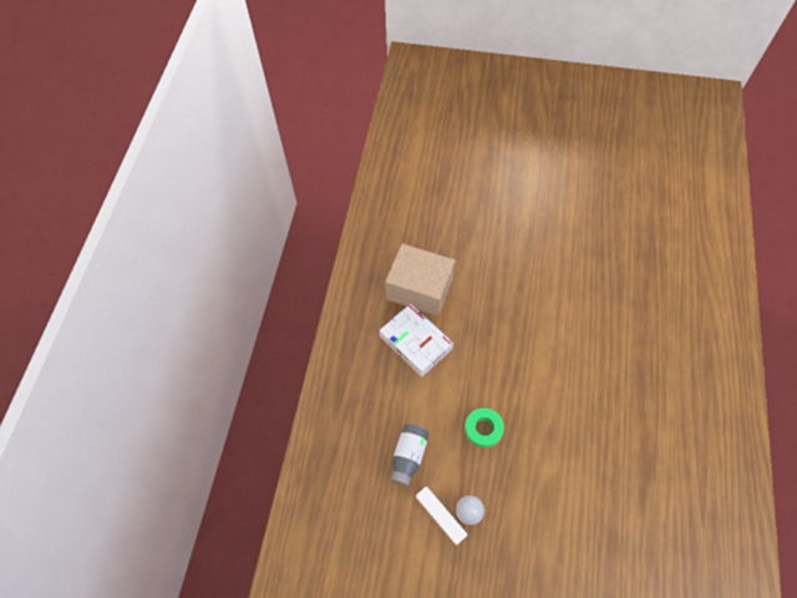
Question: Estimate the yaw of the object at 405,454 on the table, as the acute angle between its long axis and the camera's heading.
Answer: 20 degrees.

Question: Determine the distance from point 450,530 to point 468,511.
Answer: 0.045 metres.

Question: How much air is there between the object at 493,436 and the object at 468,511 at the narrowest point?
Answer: 0.083 metres.

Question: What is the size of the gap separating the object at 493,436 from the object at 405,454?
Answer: 0.061 metres.

